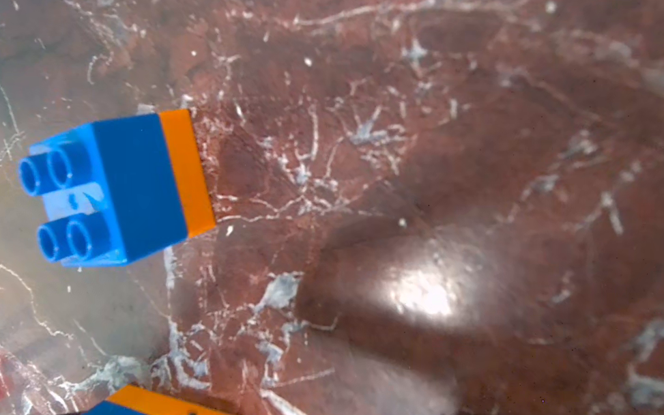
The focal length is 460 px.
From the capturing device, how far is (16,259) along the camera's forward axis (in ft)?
0.68

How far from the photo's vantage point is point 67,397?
21.2 centimetres

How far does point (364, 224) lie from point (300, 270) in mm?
23

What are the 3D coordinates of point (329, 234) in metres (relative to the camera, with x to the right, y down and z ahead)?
(-0.001, 0.006, 0.108)

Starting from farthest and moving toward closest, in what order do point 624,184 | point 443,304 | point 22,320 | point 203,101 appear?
point 22,320 → point 203,101 → point 443,304 → point 624,184

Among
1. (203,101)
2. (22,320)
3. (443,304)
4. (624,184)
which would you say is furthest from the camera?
(22,320)

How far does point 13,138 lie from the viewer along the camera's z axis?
0.18m

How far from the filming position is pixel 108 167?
10.3cm

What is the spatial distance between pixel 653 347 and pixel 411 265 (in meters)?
0.04

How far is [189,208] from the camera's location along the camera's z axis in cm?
12.0

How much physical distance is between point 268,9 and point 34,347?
0.20 metres

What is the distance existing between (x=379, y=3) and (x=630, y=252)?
59mm

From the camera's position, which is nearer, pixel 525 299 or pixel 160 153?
pixel 525 299

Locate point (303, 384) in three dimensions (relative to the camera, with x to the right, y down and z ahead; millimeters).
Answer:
(-8, 44, 126)

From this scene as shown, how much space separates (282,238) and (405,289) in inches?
1.33

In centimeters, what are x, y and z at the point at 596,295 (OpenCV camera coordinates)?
(4.5, 1.4, 8.2)

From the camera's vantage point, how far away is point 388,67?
9.0 cm

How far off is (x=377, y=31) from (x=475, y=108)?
0.02 metres

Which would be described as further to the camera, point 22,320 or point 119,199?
point 22,320

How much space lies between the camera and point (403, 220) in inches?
3.83

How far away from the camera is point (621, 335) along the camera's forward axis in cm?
8.1

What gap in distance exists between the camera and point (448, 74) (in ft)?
0.28
